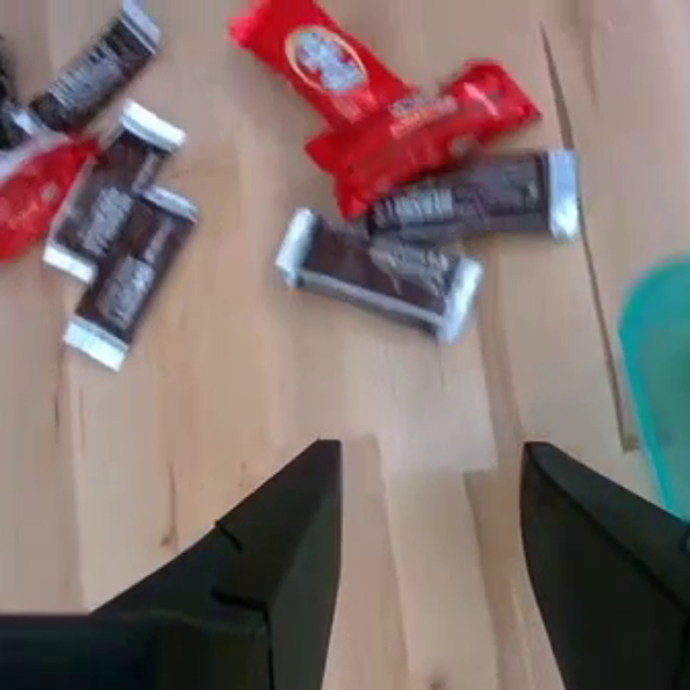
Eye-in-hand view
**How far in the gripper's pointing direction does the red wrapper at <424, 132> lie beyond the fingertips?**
About 15.6 cm.

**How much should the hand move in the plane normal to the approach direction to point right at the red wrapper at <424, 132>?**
0.4 cm right, 5.0 cm up.

